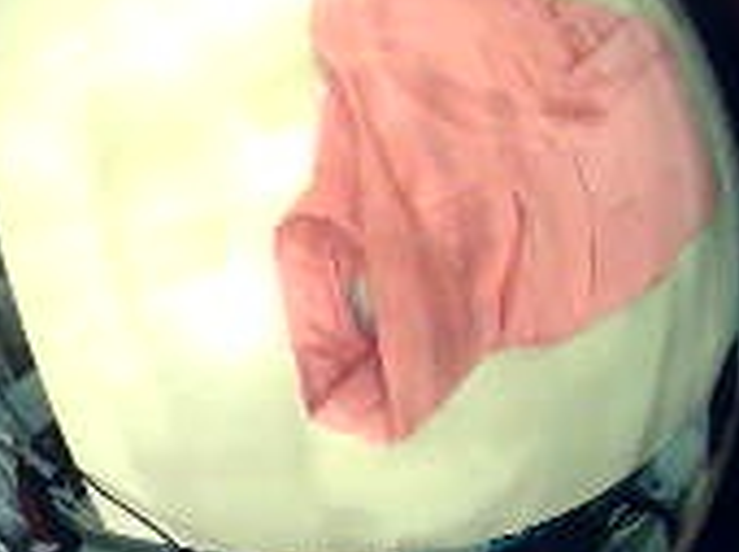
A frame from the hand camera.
The distance separating the surface at (58, 310) and the surface at (319, 389) is roughly 10 inches.
The distance separating the surface at (276, 145) and the surface at (358, 319) is roughly 5 inches.
The distance separating the surface at (223, 510) and the surface at (306, 6) is roughly 18 inches.
Of the surface at (358, 319) and the surface at (397, 89), the one farther from the camera is the surface at (358, 319).
